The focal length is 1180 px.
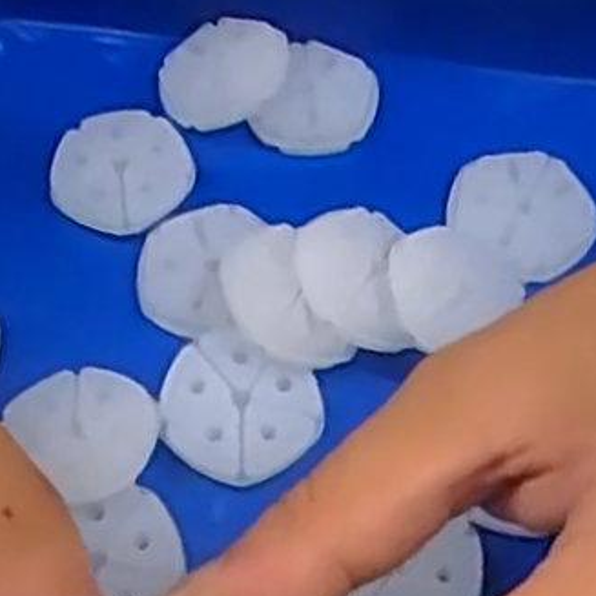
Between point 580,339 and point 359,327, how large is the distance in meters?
0.10

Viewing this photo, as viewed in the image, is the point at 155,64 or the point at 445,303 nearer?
the point at 445,303

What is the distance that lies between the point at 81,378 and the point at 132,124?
7.9 cm

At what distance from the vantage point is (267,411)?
28.2 centimetres

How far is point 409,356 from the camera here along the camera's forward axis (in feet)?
0.95

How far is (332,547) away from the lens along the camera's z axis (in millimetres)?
182

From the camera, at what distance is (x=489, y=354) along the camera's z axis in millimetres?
190

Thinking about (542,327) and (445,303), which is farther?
(445,303)

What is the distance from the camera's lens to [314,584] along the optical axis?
0.18m

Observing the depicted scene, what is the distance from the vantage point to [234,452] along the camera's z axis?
277 mm

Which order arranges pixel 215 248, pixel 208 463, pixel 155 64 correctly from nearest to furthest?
pixel 208 463 → pixel 215 248 → pixel 155 64

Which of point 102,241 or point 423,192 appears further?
point 423,192

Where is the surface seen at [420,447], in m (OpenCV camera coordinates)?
(0.019, 0.023, 0.186)

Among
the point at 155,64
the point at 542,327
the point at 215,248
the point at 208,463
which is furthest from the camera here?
the point at 155,64

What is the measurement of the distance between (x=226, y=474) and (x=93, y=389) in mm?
39

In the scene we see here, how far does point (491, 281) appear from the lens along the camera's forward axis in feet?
0.97

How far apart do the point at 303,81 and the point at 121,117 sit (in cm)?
5.3

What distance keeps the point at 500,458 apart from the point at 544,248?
5.14 inches

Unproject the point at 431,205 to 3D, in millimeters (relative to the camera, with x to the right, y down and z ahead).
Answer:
(40, -28, 354)

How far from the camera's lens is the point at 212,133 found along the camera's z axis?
32.6 cm

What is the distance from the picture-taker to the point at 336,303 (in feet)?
0.93

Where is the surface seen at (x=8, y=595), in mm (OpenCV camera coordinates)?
(-39, 40, 158)
